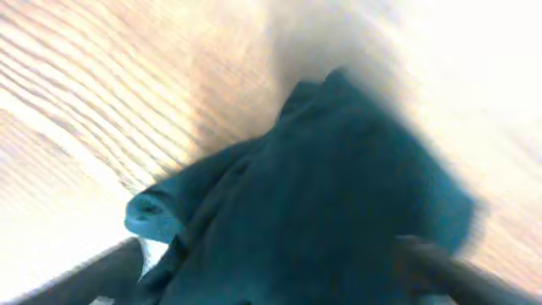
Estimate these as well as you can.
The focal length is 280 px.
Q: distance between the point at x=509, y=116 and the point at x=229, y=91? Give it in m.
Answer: 0.244
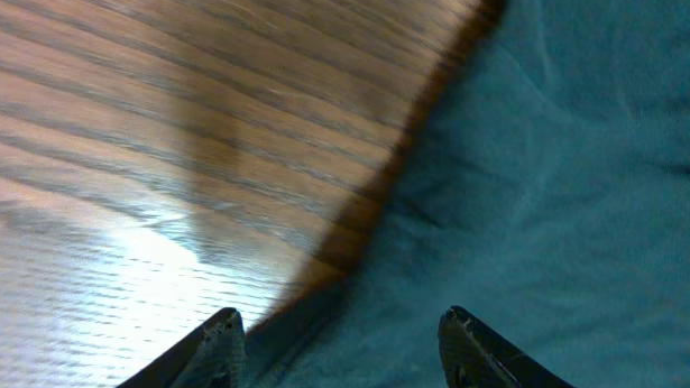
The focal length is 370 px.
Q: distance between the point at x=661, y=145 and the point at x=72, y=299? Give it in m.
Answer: 0.279
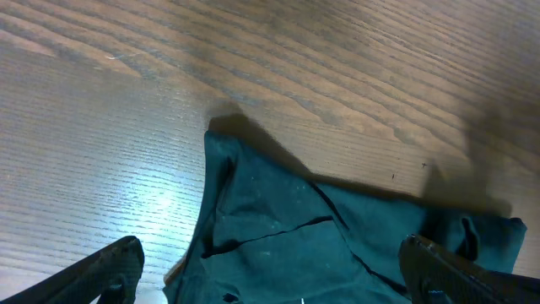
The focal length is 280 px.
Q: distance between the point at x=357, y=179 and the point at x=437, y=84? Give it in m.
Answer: 0.129
